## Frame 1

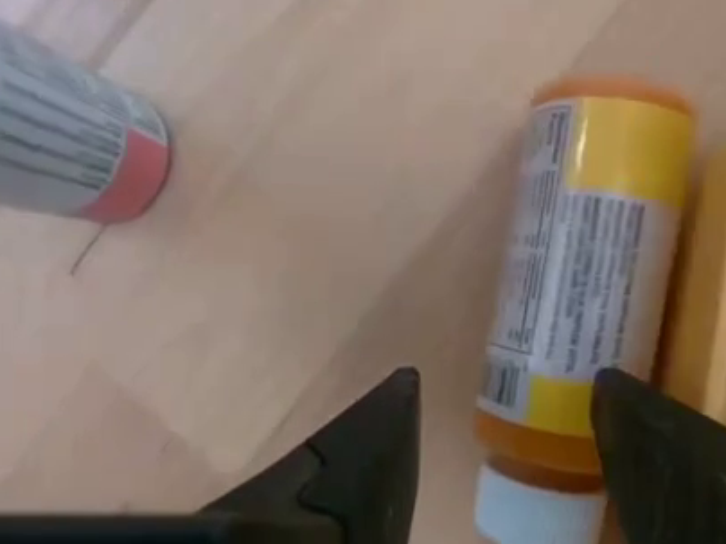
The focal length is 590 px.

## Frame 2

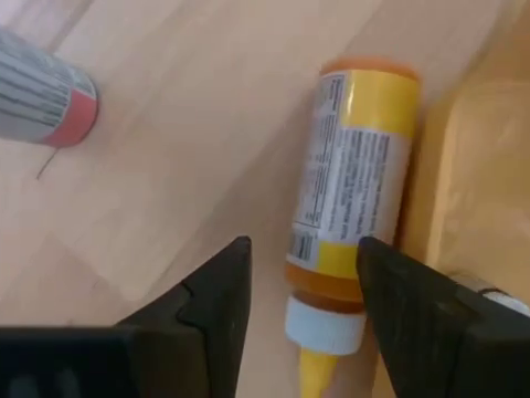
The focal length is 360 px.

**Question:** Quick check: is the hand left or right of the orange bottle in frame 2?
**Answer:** Left

